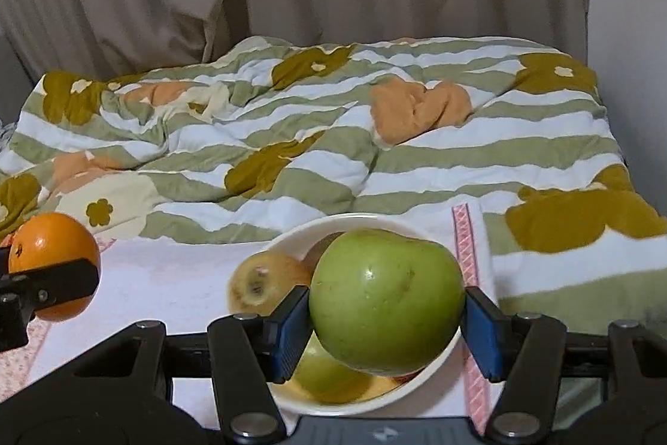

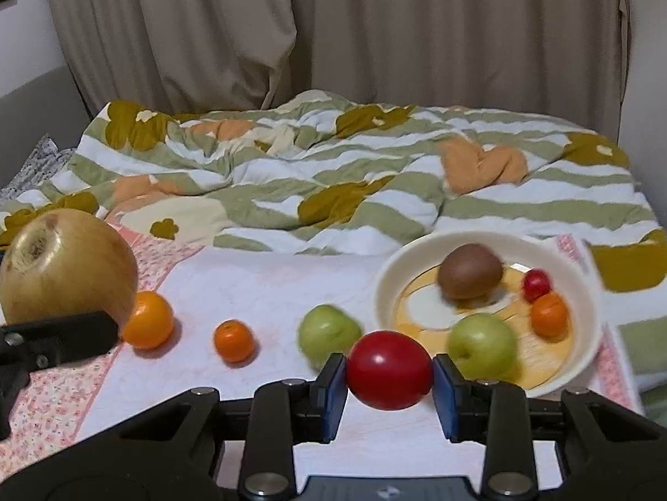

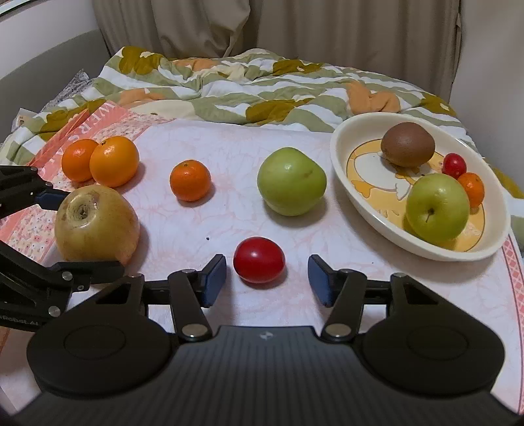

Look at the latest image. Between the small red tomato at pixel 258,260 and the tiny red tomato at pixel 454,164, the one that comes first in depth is the small red tomato.
